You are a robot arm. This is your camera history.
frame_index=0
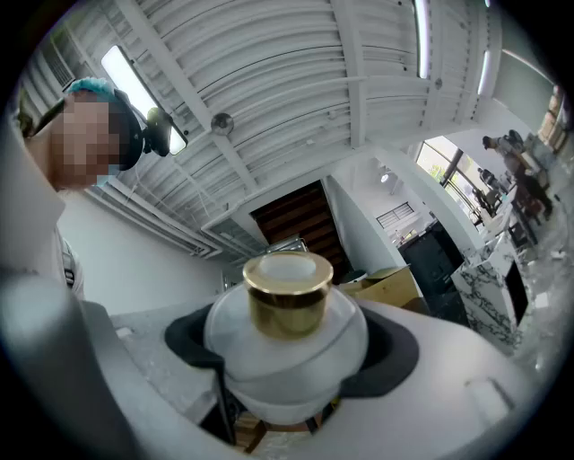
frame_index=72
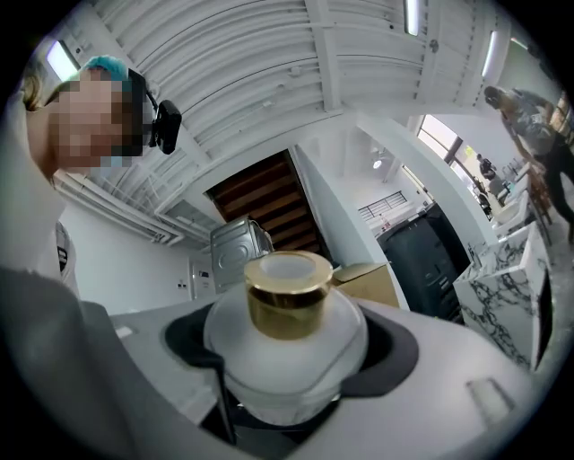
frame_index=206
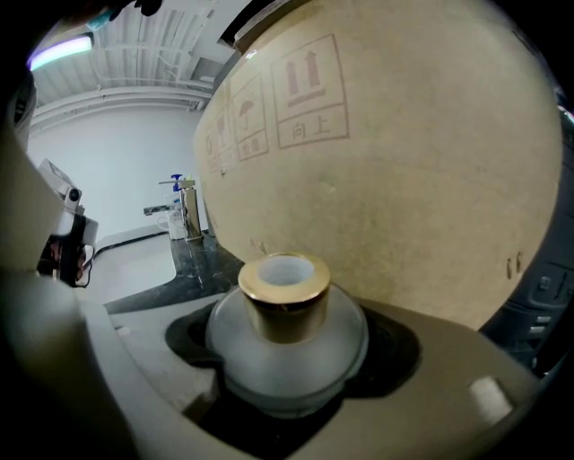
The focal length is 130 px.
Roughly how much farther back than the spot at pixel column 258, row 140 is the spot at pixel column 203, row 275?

Approx. 0.10 metres.

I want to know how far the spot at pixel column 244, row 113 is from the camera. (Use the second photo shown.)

Approx. 1.21 metres.

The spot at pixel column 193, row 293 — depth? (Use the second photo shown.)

Approx. 2.16 metres.

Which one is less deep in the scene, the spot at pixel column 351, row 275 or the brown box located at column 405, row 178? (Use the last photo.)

The brown box located at column 405, row 178.

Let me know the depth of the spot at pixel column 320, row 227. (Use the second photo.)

Approx. 2.63 metres.

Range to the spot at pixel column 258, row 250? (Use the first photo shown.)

Approx. 3.13 metres.

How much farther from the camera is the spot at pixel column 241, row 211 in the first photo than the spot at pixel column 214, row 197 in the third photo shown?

1.74 metres.

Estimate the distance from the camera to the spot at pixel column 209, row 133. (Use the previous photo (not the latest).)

Approx. 1.24 metres.

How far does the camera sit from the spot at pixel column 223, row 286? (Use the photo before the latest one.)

Approx. 1.08 metres.

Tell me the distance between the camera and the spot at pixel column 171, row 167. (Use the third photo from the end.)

Approx. 1.29 metres.

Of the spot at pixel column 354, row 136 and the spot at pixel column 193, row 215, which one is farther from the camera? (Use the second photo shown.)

The spot at pixel column 354, row 136.

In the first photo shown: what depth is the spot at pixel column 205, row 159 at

Approx. 1.42 metres.

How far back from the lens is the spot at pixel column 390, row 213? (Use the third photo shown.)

Approx. 0.06 metres.

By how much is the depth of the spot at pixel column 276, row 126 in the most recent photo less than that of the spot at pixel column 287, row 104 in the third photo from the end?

1.14 metres.

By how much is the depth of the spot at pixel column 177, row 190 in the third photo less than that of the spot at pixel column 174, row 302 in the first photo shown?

1.11 metres.

